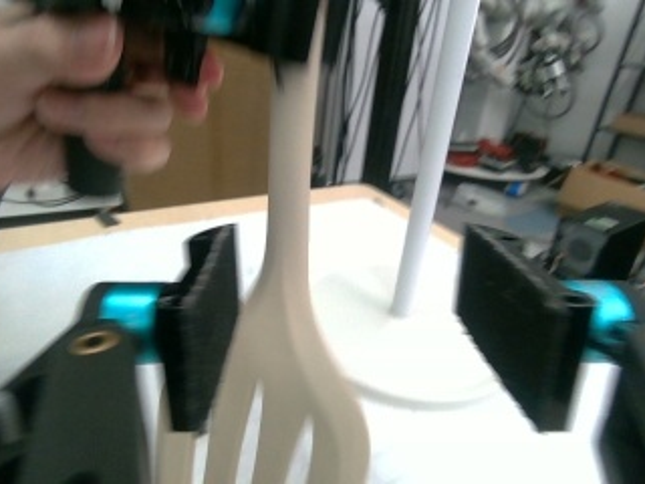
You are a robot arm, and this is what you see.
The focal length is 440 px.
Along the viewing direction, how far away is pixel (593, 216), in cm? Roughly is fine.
163

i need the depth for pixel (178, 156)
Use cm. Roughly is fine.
180

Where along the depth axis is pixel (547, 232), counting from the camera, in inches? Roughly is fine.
96

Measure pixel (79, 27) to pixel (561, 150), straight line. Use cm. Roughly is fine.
356

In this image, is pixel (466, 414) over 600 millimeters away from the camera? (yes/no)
no

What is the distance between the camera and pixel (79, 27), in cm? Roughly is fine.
15

